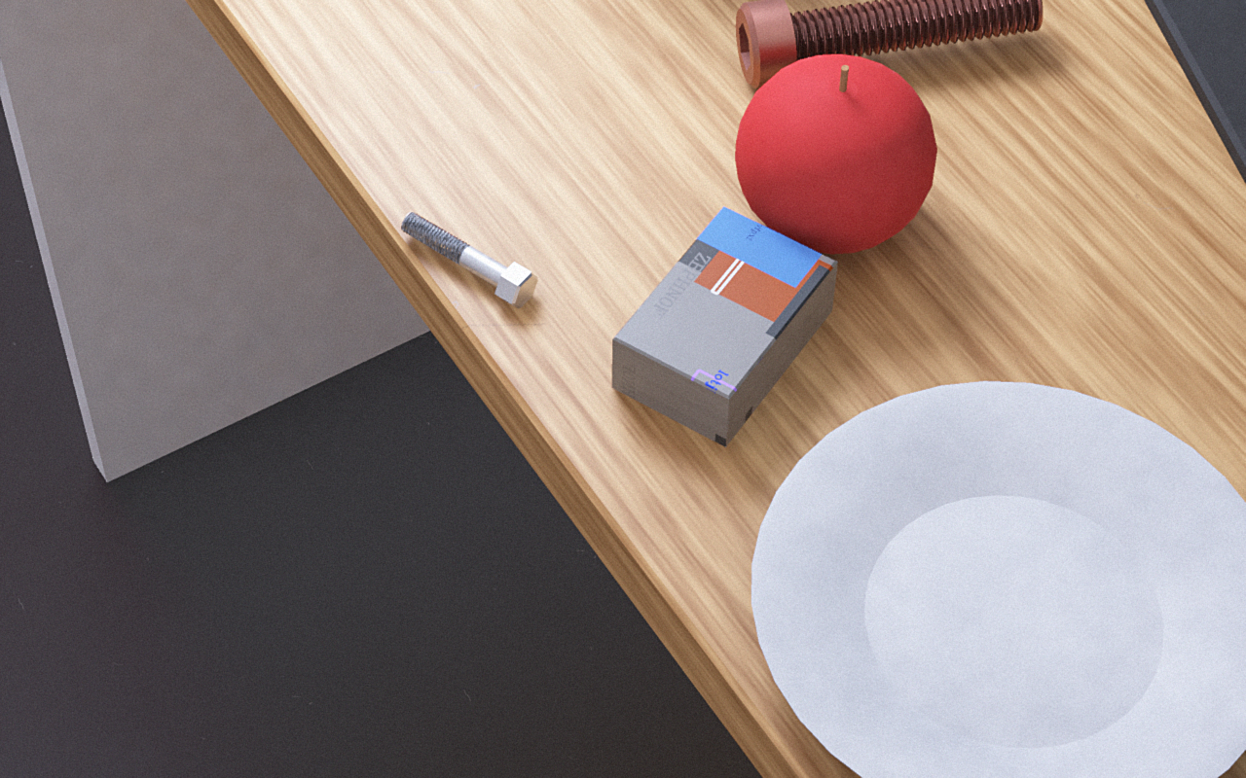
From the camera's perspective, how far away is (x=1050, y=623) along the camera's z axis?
0.81 m

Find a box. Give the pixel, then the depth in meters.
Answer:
(723, 326), 0.853 meters

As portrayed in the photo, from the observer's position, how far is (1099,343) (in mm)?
885

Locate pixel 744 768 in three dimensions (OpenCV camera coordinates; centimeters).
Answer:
(7.0, 21.9, 152.5)

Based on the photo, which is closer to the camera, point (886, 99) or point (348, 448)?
point (886, 99)

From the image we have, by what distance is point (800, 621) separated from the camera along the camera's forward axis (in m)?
0.80

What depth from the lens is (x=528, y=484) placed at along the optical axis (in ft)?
5.40

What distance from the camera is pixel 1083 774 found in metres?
0.77

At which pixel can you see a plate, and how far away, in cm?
(1007, 591), 82.0 cm

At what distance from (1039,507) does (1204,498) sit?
0.05 meters

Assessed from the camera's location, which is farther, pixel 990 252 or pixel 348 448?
pixel 348 448

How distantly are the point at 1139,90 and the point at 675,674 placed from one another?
685 millimetres

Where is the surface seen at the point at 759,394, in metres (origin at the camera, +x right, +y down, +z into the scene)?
(0.045, 0.002, 0.862)

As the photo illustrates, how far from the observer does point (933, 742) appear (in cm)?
78.2

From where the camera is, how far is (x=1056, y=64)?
963 millimetres

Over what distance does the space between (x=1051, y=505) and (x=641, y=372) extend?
138 mm

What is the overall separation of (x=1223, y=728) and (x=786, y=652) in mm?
130

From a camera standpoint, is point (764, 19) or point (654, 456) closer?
point (654, 456)

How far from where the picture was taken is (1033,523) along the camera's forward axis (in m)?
0.83
